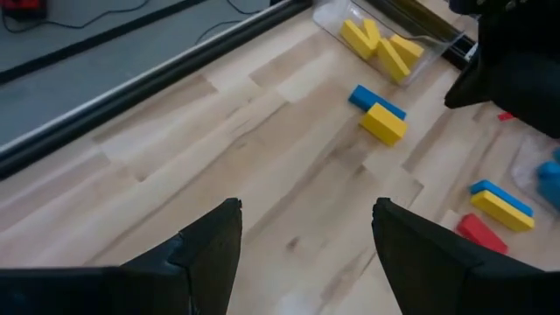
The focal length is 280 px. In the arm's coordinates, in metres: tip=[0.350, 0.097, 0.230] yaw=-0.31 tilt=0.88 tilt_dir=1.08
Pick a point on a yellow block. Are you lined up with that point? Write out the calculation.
Yellow block: at (486, 201)
Spot straight below the gripper: (247, 280)
Error right in the picture ≈ 0.325 m
Error up in the picture ≈ 0.105 m
Picture right, in the arm's axes = (cos(yaw), sin(yaw)) = (cos(-0.31), sin(-0.31)) = (0.952, -0.305)
Picture up, in the arm's axes = (-sin(yaw), cos(yaw)) = (0.305, 0.952)
Move = error right × picture right + error up × picture up = 0.325 × (0.952, -0.305) + 0.105 × (0.305, 0.952) = (0.341, 0.001) m
Target = tip + move = (0.350, 0.097) + (0.341, 0.001) = (0.691, 0.098) m
Length of the move = √(0.341² + 0.001²) = 0.341 m
Lined up (within 0.02 m)? 0.341 ≥ 0.02, so no
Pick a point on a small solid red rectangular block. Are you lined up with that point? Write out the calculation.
Small solid red rectangular block: at (473, 228)
Spot straight below the gripper: (247, 280)
Error right in the picture ≈ 0.297 m
Error up in the picture ≈ 0.068 m
Picture right, in the arm's axes = (cos(yaw), sin(yaw)) = (cos(-0.31), sin(-0.31)) = (0.952, -0.305)
Picture up, in the arm's axes = (-sin(yaw), cos(yaw)) = (0.305, 0.952)
Move = error right × picture right + error up × picture up = 0.297 × (0.952, -0.305) + 0.068 × (0.305, 0.952) = (0.303, -0.026) m
Target = tip + move = (0.350, 0.097) + (0.303, -0.026) = (0.653, 0.071) m
Length of the move = √(0.303² + (-0.026)²) = 0.304 m
Lined up (within 0.02 m)? 0.304 ≥ 0.02, so no
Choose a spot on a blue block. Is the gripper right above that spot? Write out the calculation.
Blue block: at (483, 185)
Spot straight below the gripper: (247, 280)
Error right in the picture ≈ 0.327 m
Error up in the picture ≈ 0.130 m
Picture right, in the arm's axes = (cos(yaw), sin(yaw)) = (cos(-0.31), sin(-0.31)) = (0.952, -0.305)
Picture up, in the arm's axes = (-sin(yaw), cos(yaw)) = (0.305, 0.952)
Move = error right × picture right + error up × picture up = 0.327 × (0.952, -0.305) + 0.130 × (0.305, 0.952) = (0.351, 0.024) m
Target = tip + move = (0.350, 0.097) + (0.351, 0.024) = (0.701, 0.121) m
Length of the move = √(0.351² + 0.024²) = 0.352 m
Lined up (within 0.02 m)? 0.352 ≥ 0.02, so no
